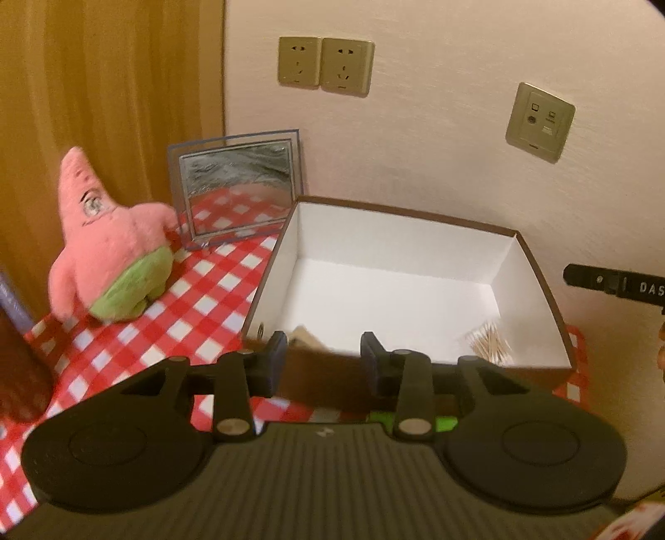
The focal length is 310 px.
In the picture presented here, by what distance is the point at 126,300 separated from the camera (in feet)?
1.12

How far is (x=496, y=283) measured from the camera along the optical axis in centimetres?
45.5

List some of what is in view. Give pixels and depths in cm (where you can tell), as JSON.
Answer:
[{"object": "wooden panel", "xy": [104, 83], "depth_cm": 31.1}, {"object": "beige cloth", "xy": [307, 337]}, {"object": "red-checked cloth", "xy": [195, 315], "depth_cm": 39.8}, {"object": "framed mirror", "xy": [236, 187]}]

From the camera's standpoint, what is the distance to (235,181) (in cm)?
47.5

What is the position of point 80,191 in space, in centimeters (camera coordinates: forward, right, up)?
(31.7, -33.3, 9.8)

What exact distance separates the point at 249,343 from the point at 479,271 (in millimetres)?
385

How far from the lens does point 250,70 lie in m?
0.48

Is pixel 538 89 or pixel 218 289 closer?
pixel 538 89

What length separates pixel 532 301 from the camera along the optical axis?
0.34 meters

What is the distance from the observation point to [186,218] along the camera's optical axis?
46.2 centimetres

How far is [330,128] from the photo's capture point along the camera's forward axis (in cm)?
48.2

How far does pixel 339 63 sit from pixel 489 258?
38.1 cm

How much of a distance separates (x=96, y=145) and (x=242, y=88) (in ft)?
0.97

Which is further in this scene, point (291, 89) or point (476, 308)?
point (291, 89)

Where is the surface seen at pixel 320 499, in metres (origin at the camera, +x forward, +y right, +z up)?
(0.040, -0.001, -0.038)

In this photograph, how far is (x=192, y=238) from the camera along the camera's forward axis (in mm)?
478

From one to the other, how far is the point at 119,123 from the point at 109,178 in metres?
0.09

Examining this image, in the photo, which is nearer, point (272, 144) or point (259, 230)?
point (272, 144)
